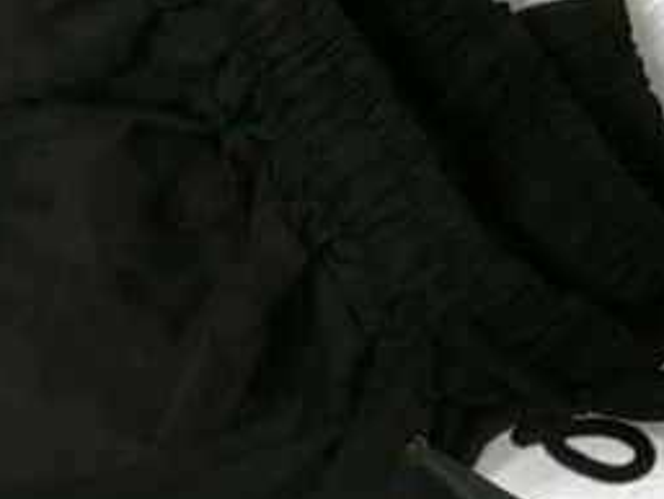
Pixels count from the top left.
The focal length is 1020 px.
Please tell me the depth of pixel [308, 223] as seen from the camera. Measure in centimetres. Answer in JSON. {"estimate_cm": 23.6}
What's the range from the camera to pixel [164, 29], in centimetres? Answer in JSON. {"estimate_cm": 23.6}
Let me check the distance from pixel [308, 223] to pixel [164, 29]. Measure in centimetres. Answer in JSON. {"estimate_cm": 5.6}
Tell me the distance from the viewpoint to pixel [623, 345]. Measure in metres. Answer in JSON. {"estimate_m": 0.231}
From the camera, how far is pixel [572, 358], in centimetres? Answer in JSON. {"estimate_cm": 23.0}
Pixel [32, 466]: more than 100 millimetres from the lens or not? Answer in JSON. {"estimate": true}
